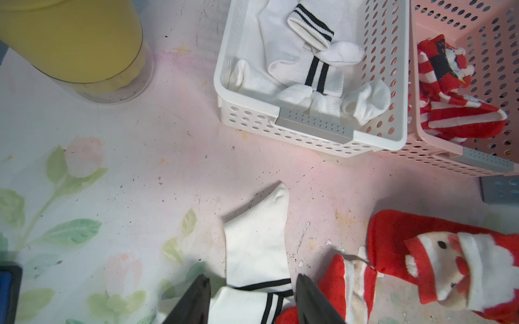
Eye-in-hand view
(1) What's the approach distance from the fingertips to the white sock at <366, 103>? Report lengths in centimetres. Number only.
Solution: 17.6
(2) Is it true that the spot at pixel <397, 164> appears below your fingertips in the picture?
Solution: No
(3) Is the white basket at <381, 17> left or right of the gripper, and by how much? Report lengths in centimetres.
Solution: right 18.8
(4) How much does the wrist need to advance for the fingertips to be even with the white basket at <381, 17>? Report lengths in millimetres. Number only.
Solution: 274
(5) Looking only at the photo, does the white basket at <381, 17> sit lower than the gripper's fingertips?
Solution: No
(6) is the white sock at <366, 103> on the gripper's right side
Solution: Yes
